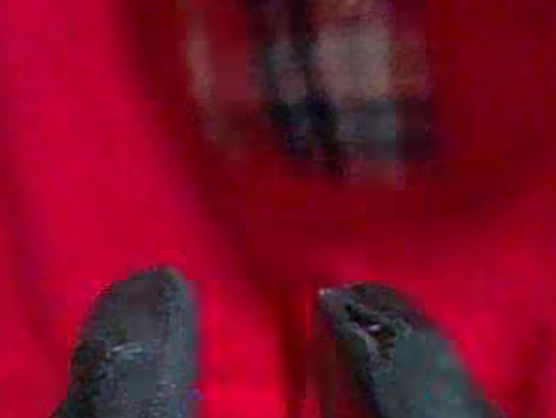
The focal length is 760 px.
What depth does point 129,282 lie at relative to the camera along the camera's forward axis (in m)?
0.090

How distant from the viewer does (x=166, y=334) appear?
0.075 meters

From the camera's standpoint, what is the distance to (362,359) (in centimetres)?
7.4

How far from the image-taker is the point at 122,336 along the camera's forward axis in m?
0.075

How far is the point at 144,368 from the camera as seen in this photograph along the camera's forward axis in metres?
0.070

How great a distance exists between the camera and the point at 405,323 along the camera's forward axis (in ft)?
0.258
